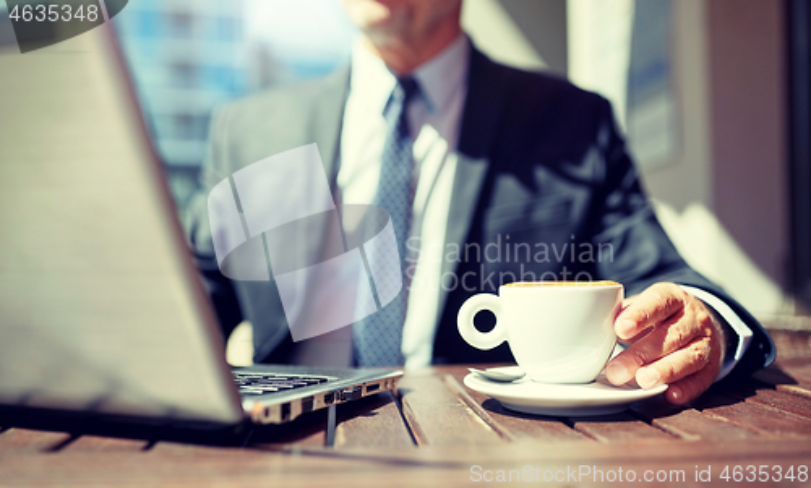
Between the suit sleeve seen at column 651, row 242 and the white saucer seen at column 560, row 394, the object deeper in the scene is the suit sleeve.
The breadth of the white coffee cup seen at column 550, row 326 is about 7.3 cm.
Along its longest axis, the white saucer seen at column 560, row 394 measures 12.9 cm.
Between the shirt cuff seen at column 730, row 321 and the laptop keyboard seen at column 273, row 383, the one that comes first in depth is the laptop keyboard.
